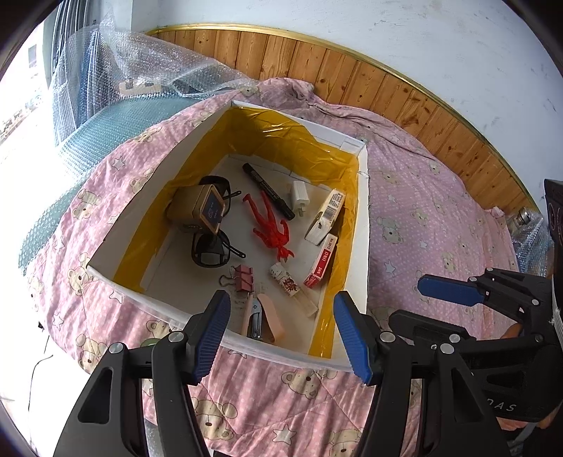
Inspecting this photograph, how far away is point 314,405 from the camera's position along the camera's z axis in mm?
202

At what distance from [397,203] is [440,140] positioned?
0.367 metres

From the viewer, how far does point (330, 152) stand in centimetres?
32.3

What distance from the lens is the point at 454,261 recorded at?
0.383m

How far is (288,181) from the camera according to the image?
0.376m

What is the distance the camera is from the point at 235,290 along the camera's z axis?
0.852 feet

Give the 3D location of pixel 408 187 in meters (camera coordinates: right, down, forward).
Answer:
(0.328, -0.132, 0.479)

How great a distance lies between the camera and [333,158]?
1.086ft

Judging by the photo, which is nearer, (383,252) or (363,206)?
(363,206)

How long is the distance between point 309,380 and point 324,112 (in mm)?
659

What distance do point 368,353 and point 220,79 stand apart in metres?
0.702

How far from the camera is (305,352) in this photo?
0.235 metres

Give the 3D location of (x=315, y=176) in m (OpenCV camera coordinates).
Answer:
(0.060, -0.111, 0.373)

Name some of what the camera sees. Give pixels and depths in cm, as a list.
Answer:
- barcode [325,216]: 28.4 cm
- peach-coloured stapler [262,318]: 23.4 cm
- black marker pen [269,191]: 33.8 cm
- red staple box [321,262]: 26.5 cm
- white plug adapter [301,197]: 32.6 cm

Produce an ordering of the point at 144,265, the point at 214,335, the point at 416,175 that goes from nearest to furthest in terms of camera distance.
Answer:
the point at 214,335
the point at 144,265
the point at 416,175

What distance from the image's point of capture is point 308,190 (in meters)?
0.378

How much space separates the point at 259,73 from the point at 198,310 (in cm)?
69.4

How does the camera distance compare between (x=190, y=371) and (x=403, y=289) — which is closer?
(x=190, y=371)
